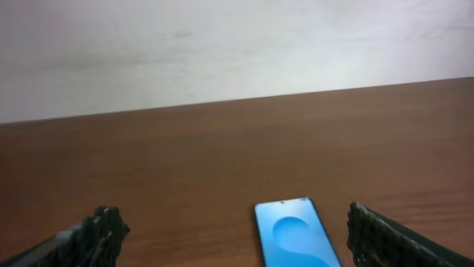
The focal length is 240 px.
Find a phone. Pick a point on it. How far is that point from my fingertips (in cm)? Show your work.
Where the fingertips would meet: at (235, 219), depth ≈ 9.5 cm
Phone: at (295, 241), depth ≈ 26.3 cm
Ahead = object depth - fingertip depth = 26.3 - 9.5 = 16.8 cm
Right of the fingertips ≈ 6.4 cm
Down from the fingertips ≈ 8.4 cm
Straight-line distance = √(ahead² + right² + down²) = √(16.8² + 6.4² + 8.4²) = 19.8 cm
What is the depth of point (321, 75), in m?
0.60
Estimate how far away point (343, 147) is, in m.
0.41
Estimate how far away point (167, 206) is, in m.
0.33
